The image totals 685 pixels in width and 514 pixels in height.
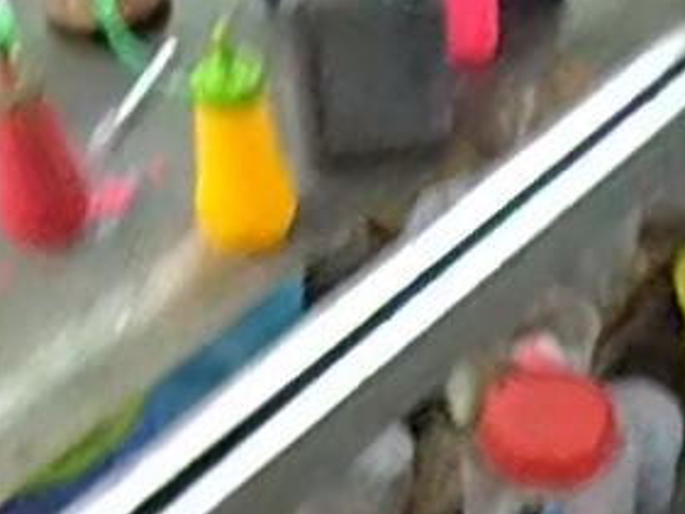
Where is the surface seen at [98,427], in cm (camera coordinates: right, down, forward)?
(-14.7, 10.3, 90.6)

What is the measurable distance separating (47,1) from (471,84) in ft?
1.066

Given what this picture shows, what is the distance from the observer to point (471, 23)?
1.073 m

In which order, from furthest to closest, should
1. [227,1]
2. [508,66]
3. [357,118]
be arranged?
[227,1]
[508,66]
[357,118]

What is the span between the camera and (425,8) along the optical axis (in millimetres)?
968

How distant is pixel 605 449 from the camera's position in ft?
4.953

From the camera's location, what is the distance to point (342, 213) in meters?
1.065

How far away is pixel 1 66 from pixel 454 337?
32.3 centimetres

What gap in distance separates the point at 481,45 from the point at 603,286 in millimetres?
657

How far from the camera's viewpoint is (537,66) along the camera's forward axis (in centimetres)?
112.3

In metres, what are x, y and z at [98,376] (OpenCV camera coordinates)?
(-0.147, 0.072, 0.909)

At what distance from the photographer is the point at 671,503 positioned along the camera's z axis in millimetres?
1704

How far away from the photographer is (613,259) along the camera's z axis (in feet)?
5.528

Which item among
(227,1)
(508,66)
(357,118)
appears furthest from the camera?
(227,1)

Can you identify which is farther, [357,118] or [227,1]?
[227,1]

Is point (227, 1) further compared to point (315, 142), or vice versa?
point (227, 1)

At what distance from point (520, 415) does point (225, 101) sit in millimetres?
711

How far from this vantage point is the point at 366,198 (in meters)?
1.071

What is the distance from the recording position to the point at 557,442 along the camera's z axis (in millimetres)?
1508

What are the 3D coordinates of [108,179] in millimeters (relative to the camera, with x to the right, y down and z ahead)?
(-160, -53, 1034)

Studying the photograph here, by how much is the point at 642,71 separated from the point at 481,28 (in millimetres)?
117

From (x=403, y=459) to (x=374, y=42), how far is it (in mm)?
643

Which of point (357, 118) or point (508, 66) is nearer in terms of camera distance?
point (357, 118)
